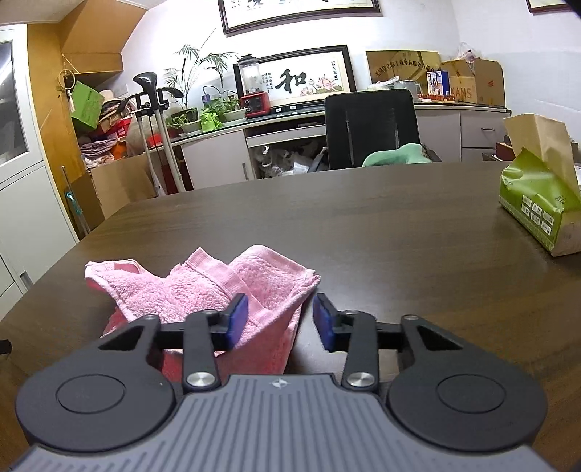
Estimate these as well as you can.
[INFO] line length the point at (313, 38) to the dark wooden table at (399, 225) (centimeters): 189.6
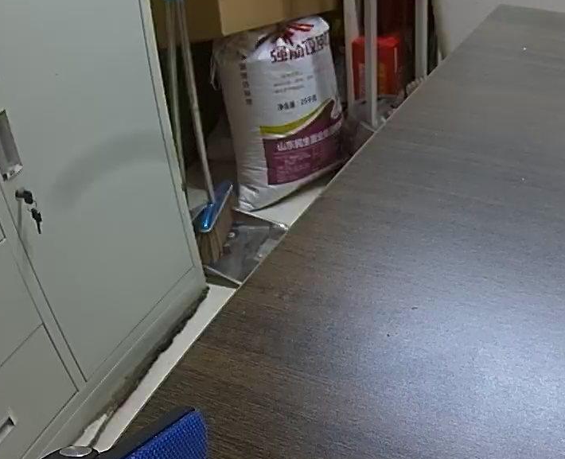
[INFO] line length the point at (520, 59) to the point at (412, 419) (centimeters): 32.6
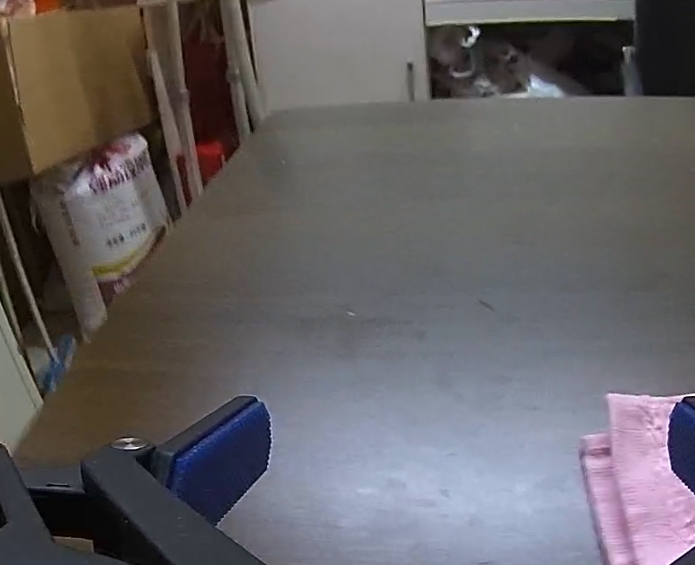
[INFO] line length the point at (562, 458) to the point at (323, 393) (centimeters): 9.6
